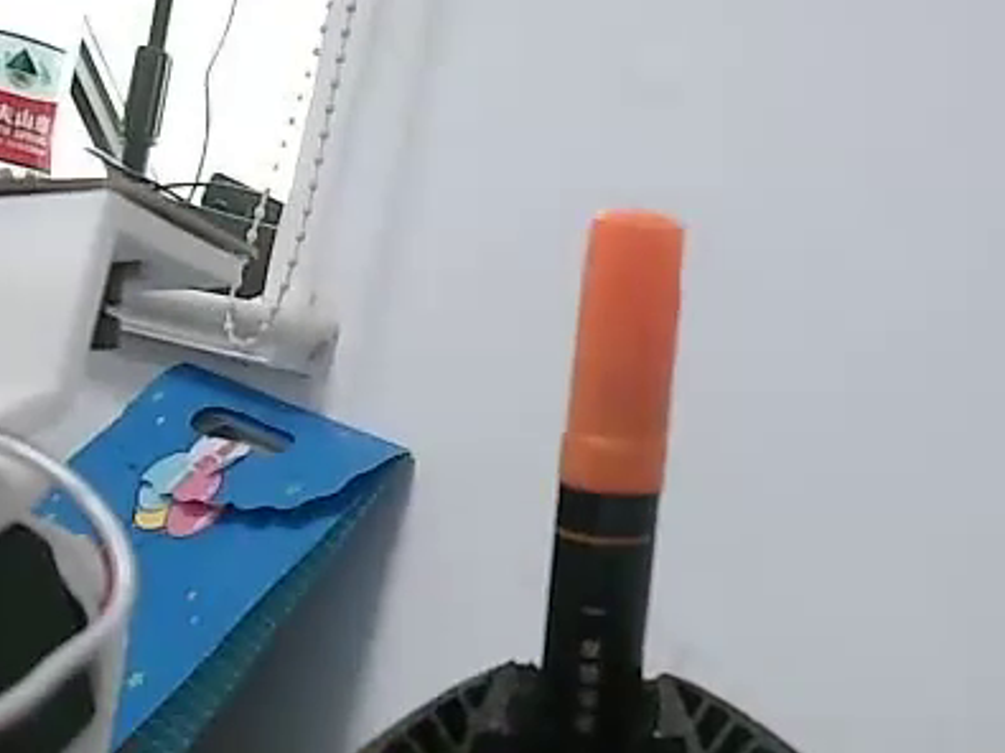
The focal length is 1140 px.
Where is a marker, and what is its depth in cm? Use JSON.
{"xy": [616, 446], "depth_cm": 12.4}
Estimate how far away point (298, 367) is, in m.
0.61
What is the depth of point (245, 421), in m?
0.62
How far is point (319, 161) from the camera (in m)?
0.63
